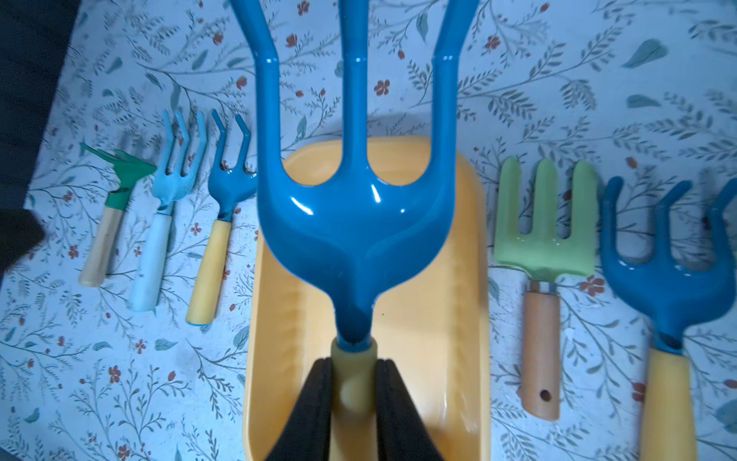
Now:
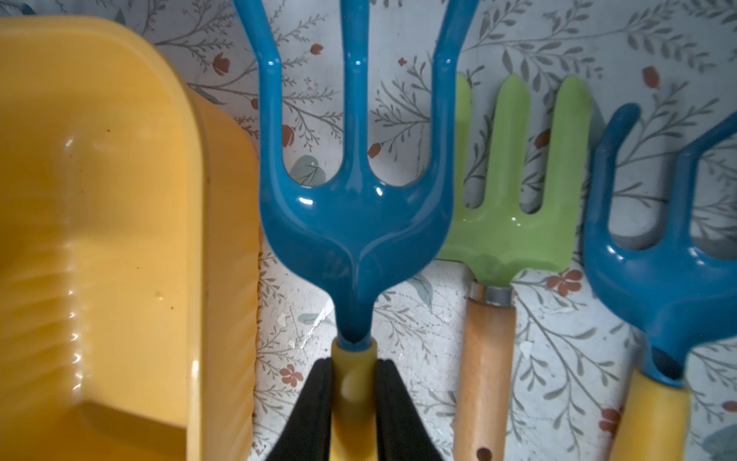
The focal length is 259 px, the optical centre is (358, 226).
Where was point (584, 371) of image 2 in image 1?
[614, 352]
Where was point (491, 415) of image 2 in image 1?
[548, 368]
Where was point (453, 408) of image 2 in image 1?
[518, 378]
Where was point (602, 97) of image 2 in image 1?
[602, 172]
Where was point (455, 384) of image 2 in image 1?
[518, 359]
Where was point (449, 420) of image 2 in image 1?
[515, 387]
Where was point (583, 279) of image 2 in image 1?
[605, 284]
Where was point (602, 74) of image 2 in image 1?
[601, 160]
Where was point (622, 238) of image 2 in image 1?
[628, 257]
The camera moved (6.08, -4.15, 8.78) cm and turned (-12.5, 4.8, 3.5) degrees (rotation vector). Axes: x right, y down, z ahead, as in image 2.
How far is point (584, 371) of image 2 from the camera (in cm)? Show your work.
Same point in image 1: (614, 352)
Lens distortion: small, but non-square pixels can throw off triangulation
Depth by eye ≈ 14.0 cm
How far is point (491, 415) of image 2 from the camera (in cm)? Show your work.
Same point in image 1: (548, 368)
Lens distortion: small, but non-square pixels can throw off triangulation
Depth by eye ≈ 12.4 cm
